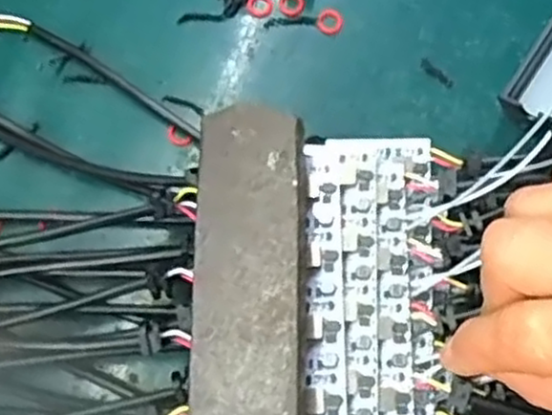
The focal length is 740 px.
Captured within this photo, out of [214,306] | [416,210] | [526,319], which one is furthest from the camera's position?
[416,210]

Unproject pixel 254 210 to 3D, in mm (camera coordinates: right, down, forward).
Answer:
(-7, 1, 241)

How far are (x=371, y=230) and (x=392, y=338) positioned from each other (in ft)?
0.13

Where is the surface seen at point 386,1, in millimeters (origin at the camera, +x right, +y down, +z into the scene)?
(46, -86, 309)

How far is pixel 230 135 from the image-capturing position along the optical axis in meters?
0.25

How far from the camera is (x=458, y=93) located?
29.4 cm

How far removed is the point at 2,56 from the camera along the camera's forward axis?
31.0cm

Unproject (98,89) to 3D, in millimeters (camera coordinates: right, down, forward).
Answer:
(-71, -47, 305)

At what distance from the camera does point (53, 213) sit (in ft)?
0.95

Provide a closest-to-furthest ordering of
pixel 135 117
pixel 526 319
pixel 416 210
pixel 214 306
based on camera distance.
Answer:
pixel 526 319
pixel 214 306
pixel 416 210
pixel 135 117

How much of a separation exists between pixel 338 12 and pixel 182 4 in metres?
0.06

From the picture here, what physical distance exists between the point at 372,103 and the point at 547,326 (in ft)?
0.43

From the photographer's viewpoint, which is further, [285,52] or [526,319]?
[285,52]

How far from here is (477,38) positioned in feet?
0.98

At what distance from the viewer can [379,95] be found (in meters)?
0.30

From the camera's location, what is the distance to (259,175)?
0.801 feet

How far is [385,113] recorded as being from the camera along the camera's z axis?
0.30m

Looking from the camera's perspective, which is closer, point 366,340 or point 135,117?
point 366,340

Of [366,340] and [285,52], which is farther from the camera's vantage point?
[285,52]

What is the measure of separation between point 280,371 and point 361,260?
0.05 m

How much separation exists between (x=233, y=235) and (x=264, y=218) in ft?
0.04

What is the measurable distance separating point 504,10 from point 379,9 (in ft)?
0.17

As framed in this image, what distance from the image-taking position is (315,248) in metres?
0.25
